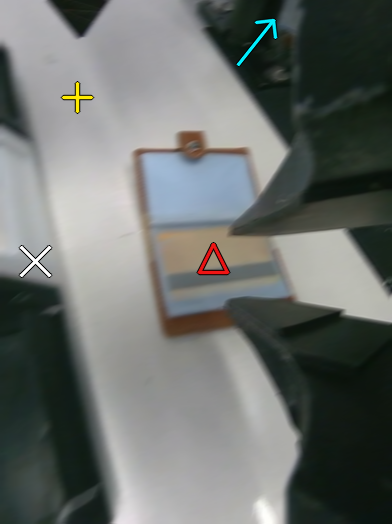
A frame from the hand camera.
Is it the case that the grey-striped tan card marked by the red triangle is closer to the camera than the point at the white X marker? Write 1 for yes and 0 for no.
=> 0
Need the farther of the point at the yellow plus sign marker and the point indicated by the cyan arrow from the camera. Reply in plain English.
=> Looks like the point indicated by the cyan arrow.
